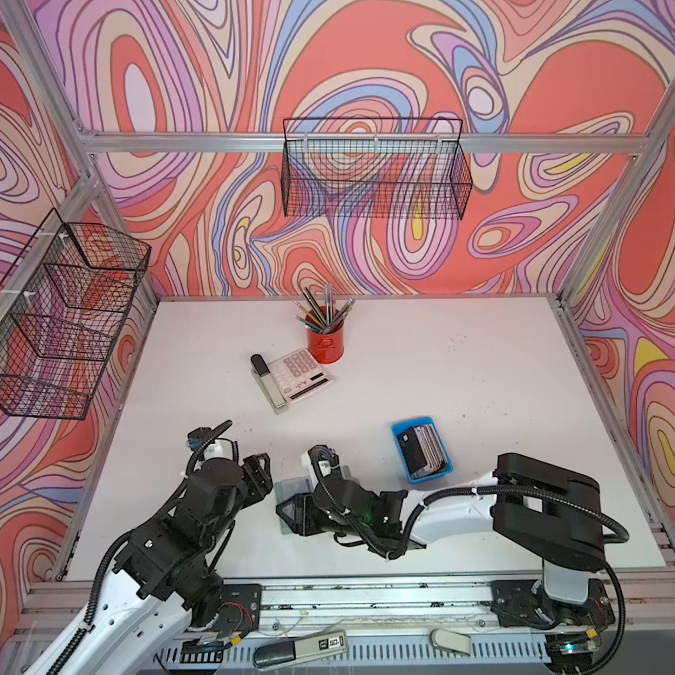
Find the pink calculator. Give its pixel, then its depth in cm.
(297, 376), 103.7 cm
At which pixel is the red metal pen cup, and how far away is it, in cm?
(328, 349), 104.6 cm
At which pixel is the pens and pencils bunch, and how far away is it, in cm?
(327, 321), 106.3 cm
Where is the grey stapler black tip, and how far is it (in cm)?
(259, 369), 102.1 cm
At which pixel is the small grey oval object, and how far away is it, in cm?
(444, 639), 69.1 cm
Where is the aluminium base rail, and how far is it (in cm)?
(268, 605), 75.8 cm
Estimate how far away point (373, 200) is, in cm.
107.2
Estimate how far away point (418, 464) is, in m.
0.887
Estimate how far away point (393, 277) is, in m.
1.240
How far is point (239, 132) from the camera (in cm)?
92.8
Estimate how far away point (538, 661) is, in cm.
70.7
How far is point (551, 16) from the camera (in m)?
0.788
